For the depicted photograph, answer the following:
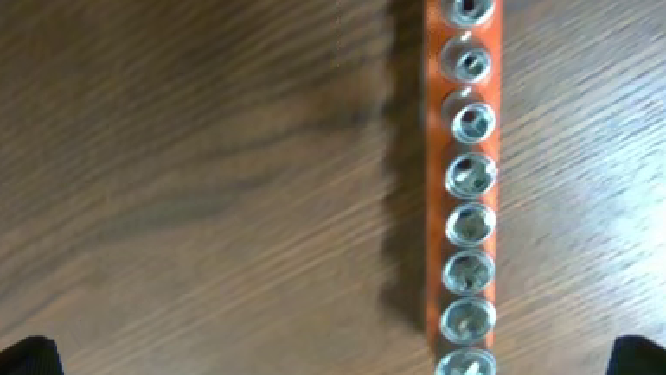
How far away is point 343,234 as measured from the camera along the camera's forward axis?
161 millimetres

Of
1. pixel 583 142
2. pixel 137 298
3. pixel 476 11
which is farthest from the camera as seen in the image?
pixel 137 298

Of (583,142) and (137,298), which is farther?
(137,298)

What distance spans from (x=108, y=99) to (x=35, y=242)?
52 mm

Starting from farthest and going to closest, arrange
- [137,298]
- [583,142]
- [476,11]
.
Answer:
[137,298], [583,142], [476,11]

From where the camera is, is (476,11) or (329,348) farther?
(329,348)

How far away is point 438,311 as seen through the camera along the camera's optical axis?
0.15m

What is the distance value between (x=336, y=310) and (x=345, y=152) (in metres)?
0.05

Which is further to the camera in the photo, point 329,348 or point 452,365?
point 329,348

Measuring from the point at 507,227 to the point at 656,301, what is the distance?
52 mm

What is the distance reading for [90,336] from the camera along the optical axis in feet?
0.58

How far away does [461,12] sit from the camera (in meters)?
0.12

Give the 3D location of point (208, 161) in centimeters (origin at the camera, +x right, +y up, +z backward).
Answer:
(-3.4, 0.7, -15.3)

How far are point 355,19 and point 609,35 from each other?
0.206ft

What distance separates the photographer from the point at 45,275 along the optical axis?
0.556 ft

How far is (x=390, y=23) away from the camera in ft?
0.45

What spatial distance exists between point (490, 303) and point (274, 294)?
0.205ft

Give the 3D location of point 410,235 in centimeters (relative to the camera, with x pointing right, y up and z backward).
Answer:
(2.2, -1.4, -16.0)

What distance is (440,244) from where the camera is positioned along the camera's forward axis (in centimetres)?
14.7

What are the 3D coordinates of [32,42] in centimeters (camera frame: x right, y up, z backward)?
(-7.8, 3.8, -14.2)

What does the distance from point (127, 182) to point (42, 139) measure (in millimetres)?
26

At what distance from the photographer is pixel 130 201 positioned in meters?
0.16

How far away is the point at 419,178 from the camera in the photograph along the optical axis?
15.3 cm
